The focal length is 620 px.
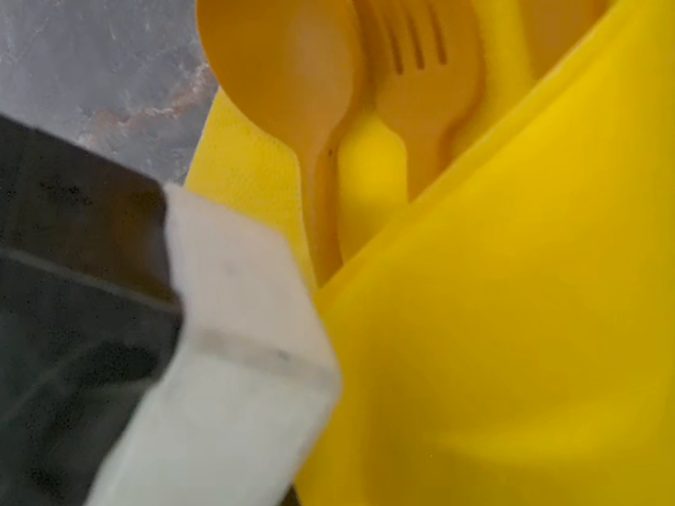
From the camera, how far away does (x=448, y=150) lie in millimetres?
112

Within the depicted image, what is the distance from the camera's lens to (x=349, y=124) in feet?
0.404

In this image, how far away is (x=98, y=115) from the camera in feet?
0.662

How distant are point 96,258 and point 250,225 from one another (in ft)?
0.097

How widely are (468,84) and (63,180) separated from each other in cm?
6.9

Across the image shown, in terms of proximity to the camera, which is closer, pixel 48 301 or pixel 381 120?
pixel 48 301

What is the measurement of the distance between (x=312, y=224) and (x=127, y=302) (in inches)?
3.04

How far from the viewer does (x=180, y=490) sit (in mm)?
69

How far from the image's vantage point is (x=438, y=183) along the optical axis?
0.107 m

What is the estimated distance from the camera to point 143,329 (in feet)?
0.193

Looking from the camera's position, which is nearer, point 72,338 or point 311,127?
point 72,338

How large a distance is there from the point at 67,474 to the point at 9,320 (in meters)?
0.020

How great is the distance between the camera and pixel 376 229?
0.129 m

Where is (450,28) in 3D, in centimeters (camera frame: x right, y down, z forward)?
(1.9, -3.6, 10.6)

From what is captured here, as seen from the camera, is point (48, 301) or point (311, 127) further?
point (311, 127)

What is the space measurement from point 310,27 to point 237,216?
4.8 cm

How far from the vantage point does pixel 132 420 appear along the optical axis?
64 millimetres

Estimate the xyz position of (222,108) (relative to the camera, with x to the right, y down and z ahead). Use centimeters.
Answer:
(-2.9, -3.5, 15.2)

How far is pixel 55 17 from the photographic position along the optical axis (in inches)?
8.01

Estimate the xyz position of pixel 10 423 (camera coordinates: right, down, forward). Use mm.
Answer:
(-32, 15, 59)

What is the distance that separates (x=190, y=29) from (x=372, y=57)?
0.224ft
